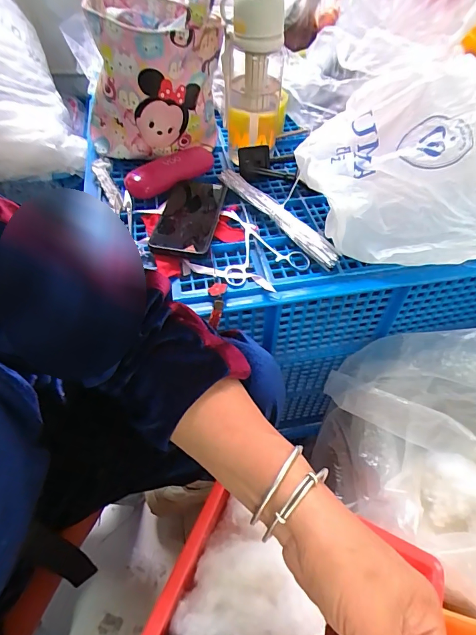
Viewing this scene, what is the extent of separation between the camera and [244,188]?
0.572 metres

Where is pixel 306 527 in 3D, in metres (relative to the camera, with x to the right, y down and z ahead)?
(0.043, 0.132, 0.246)

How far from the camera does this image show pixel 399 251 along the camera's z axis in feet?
1.555

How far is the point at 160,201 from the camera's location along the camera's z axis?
22.38 inches

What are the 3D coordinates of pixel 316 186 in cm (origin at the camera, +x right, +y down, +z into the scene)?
(9.7, -16.3, 47.5)

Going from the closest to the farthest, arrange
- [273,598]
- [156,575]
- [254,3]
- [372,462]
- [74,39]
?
1. [273,598]
2. [254,3]
3. [372,462]
4. [74,39]
5. [156,575]

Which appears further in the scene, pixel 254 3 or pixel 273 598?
pixel 254 3

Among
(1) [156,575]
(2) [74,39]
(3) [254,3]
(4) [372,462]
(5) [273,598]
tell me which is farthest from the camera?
(1) [156,575]

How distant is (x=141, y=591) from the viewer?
703 millimetres

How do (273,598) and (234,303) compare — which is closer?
(273,598)

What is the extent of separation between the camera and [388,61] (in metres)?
0.519

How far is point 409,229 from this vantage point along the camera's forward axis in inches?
19.00

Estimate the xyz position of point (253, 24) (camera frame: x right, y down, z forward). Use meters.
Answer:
(0.019, -0.375, 0.483)

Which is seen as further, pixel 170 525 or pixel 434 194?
pixel 170 525

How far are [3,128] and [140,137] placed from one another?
38.1 centimetres

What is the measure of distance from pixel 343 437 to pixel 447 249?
289 millimetres

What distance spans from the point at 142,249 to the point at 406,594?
1.415 ft

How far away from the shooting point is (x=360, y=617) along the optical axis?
213mm

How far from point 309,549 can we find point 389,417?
0.319 metres

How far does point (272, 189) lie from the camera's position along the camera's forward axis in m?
0.632

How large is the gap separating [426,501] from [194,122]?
641 mm

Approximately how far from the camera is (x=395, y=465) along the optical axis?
1.689ft

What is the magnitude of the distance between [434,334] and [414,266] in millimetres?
95
